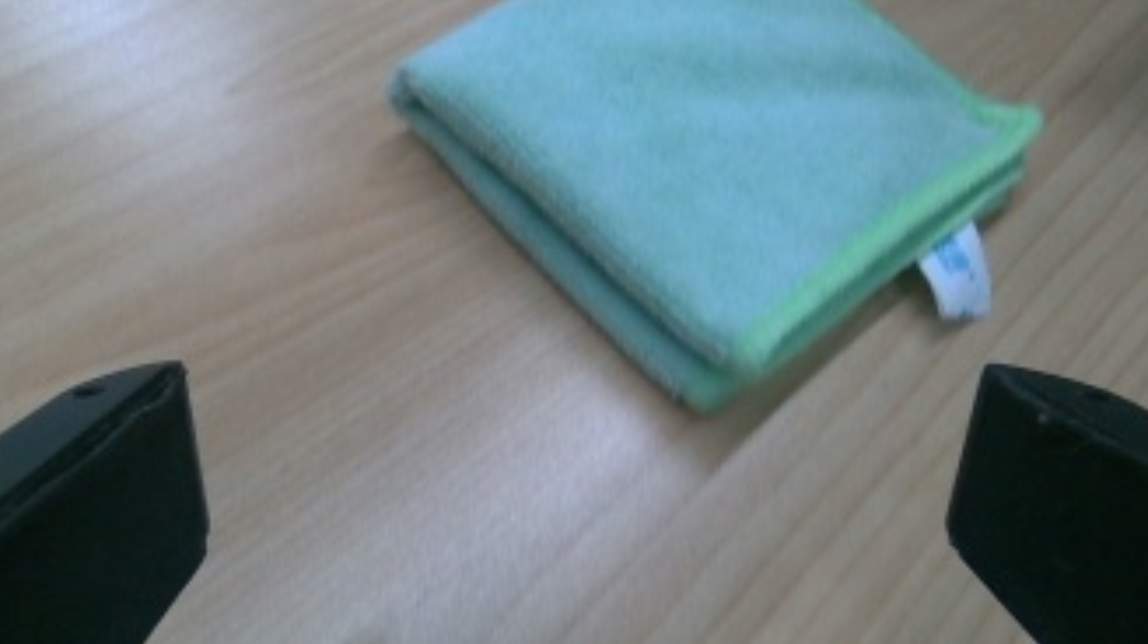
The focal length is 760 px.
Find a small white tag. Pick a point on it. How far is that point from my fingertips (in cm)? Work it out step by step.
Where the fingertips would meet: at (597, 442), depth ≈ 11.2 cm
Small white tag: at (953, 267), depth ≈ 17.7 cm
Ahead = object depth - fingertip depth = 17.7 - 11.2 = 6.5 cm
Right of the fingertips ≈ 9.0 cm
Down from the fingertips ≈ -3.7 cm
Distance = √(ahead² + right² + down²) = √(6.5² + 9.0² + (-3.7)²) = 11.7 cm
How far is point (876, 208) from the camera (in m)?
0.170
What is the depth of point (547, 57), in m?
0.184
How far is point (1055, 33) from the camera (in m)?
0.242
